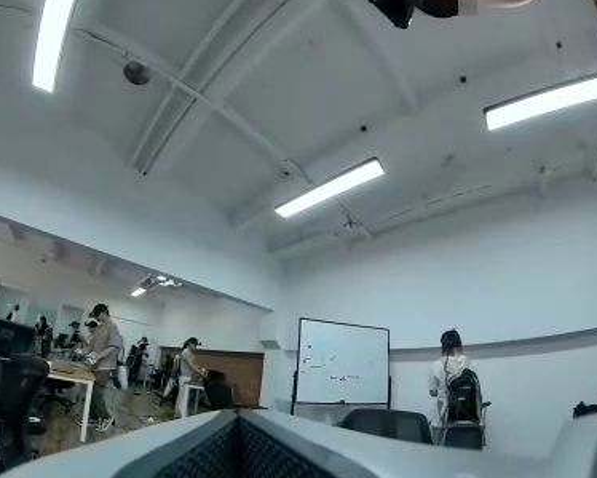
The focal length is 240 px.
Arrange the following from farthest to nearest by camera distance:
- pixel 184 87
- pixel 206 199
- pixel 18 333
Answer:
1. pixel 206 199
2. pixel 184 87
3. pixel 18 333

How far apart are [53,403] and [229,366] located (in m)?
3.18

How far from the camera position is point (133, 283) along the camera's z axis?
13.790 feet

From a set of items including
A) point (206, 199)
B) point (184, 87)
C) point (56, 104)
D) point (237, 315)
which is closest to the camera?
point (184, 87)

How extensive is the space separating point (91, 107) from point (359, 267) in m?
3.89

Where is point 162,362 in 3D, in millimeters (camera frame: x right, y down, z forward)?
(-2851, 2598, 4109)

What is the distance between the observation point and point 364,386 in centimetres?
237.5

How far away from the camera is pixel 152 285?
4.27 metres

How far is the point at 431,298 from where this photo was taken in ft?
9.07

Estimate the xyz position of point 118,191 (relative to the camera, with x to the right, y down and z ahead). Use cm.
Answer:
(-206.7, -68.6, 239.7)

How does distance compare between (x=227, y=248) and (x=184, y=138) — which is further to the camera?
(x=227, y=248)

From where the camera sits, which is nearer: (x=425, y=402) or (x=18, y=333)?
(x=18, y=333)

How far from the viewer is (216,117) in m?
2.37

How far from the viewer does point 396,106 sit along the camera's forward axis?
2.30 metres

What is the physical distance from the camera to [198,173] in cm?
301.5

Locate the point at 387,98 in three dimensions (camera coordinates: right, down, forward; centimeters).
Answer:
(86.2, -131.3, 224.7)

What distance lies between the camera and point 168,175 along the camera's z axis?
298.4 cm

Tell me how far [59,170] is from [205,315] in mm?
3999

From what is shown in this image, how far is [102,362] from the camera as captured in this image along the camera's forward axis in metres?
2.03

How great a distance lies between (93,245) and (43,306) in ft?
9.94

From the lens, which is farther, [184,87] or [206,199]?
[206,199]

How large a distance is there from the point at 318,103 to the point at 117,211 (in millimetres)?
2433

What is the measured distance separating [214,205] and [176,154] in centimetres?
109.0
